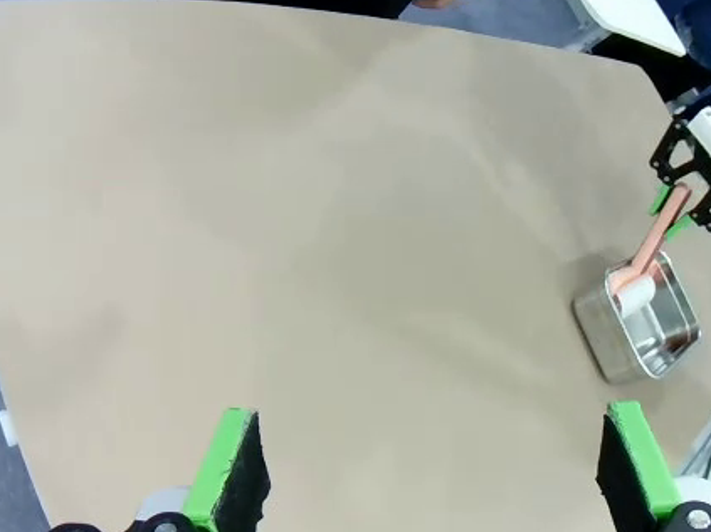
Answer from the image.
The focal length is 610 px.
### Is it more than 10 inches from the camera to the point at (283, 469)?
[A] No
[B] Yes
[B] Yes

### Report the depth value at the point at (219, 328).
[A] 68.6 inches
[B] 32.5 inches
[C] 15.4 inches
[C] 15.4 inches

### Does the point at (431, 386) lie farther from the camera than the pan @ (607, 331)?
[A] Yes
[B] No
[B] No

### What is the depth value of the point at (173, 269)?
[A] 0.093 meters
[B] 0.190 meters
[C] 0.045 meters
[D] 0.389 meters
[D] 0.389 meters

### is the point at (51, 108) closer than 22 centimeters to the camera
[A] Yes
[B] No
[B] No

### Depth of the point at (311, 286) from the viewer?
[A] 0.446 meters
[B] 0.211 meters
[A] 0.446 meters

